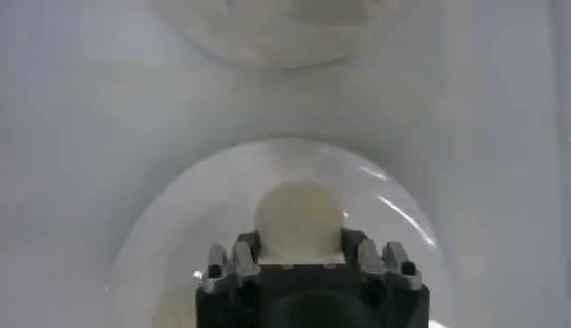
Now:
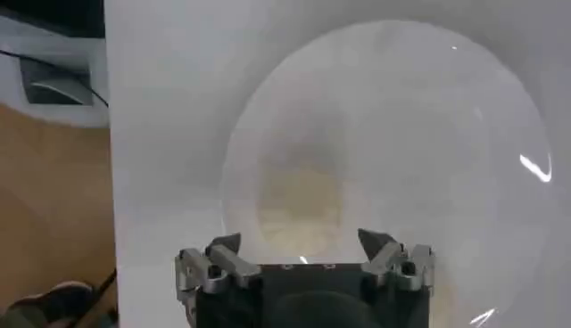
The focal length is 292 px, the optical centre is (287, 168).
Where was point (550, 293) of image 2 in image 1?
out of view
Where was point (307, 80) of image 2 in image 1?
[200, 195]
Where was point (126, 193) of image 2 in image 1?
out of view
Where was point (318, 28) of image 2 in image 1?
[216, 141]
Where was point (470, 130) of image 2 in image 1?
[368, 235]
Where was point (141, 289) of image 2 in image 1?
out of view
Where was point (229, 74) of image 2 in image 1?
[124, 187]
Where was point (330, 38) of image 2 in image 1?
[220, 156]
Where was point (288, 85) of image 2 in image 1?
[180, 201]
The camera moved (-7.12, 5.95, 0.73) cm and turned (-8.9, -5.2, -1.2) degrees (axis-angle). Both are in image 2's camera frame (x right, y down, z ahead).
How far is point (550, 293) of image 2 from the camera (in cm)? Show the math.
In image 1: out of view, so can't triangulate
Depth ≈ 30.4 cm
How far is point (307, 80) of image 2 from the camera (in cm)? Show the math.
In image 1: (200, 195)
Lens distortion: small
Without the rotation = (200, 195) rotated by (8.9, 5.2, 1.2) degrees = (228, 148)
Parallax in x = 228 - 307 = -79 px
Pixels from centre = 228 - 287 = -59 px
Depth = (focal length × move right - pixels from centre × move ahead) / parallax = (292 × (-7.12) - (-59) × 0.73) / (-79) = (-2079.04 - (-43.07)) / (-79) = -2035.97 / (-79) = 25.8 cm
